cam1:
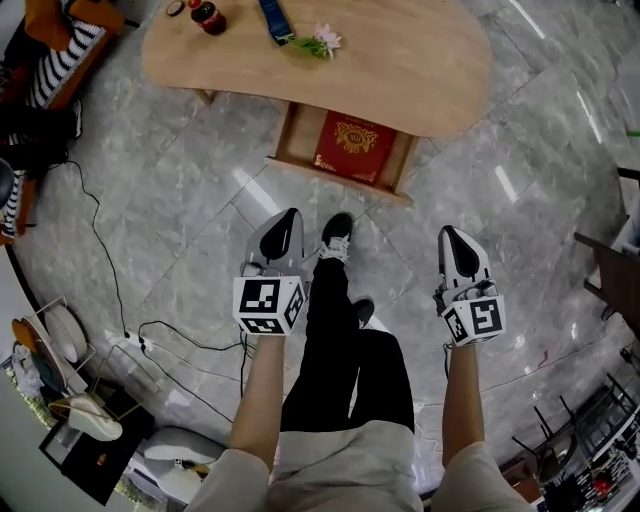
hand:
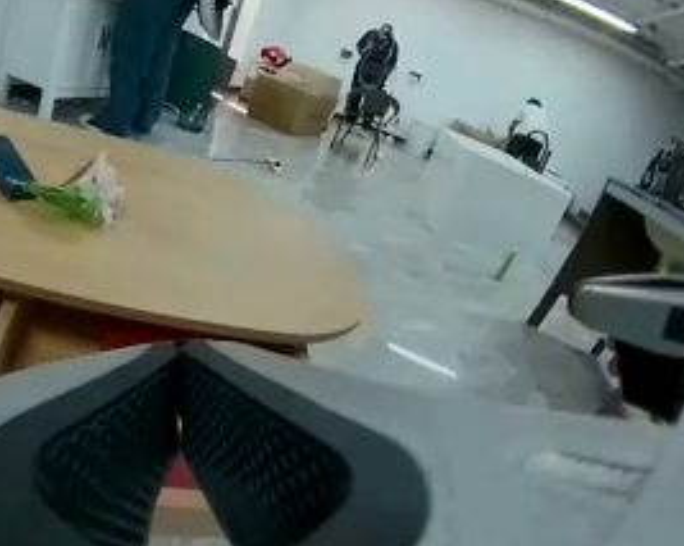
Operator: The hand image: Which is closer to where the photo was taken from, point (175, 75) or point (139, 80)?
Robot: point (139, 80)
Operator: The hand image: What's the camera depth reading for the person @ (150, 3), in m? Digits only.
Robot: 1.37
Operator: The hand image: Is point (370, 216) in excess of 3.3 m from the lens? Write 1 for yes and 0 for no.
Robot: 0
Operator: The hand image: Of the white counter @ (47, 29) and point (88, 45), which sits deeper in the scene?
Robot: point (88, 45)
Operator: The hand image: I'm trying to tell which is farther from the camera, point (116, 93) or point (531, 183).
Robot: point (531, 183)
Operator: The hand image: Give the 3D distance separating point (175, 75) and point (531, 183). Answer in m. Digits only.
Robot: 2.59
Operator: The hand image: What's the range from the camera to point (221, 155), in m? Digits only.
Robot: 2.23
